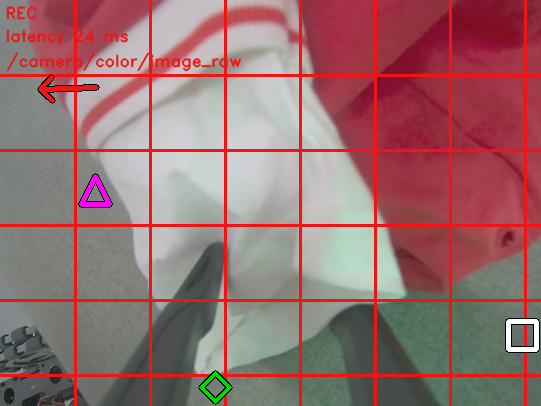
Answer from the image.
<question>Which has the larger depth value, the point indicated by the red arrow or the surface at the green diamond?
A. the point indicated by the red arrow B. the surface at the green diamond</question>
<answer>A</answer>
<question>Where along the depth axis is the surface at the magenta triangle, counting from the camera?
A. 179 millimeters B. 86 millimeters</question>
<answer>A</answer>
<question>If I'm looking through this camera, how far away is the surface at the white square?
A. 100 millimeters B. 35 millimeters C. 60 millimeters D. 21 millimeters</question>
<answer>A</answer>
